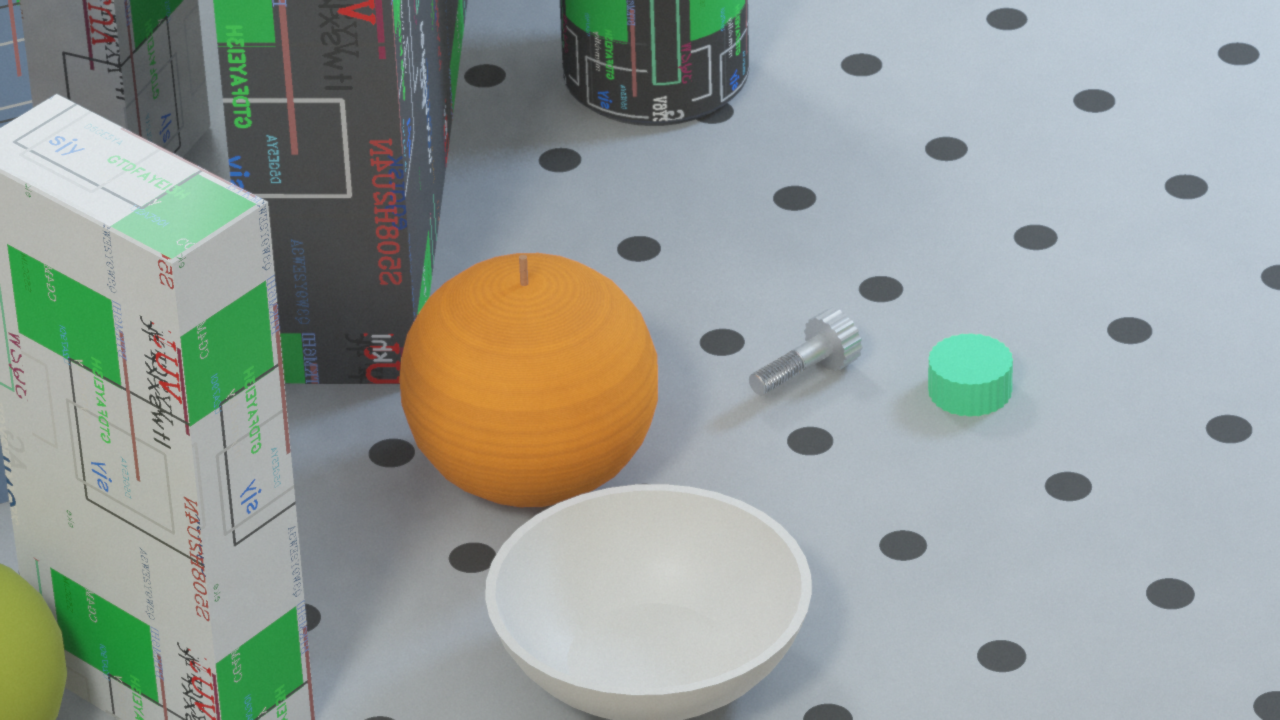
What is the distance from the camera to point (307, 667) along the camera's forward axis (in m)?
1.411

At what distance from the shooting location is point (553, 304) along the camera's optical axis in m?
1.467

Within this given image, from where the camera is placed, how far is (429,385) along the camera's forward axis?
146.9 cm

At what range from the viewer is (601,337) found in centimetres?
146.6

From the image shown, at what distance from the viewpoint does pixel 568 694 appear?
4.579 ft

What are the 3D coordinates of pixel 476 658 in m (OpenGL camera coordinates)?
(-0.050, -0.090, -1.448)

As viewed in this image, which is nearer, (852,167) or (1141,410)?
(1141,410)

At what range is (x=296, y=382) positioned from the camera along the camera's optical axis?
1557 mm

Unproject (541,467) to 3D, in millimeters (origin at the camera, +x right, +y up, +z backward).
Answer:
(-30, -33, -1466)

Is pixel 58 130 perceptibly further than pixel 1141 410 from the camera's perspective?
No

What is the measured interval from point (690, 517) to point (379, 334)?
14.2 cm

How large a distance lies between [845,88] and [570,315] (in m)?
0.254

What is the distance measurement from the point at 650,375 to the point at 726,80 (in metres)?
0.213

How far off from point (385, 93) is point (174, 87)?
0.177 metres

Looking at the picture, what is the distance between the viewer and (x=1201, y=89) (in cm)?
168.0

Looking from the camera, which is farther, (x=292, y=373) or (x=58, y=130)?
(x=292, y=373)

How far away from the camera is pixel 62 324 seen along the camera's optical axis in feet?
4.400

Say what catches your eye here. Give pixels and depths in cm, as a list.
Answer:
- cap (970, 374): 153.2 cm
- bowl (648, 600): 146.0 cm
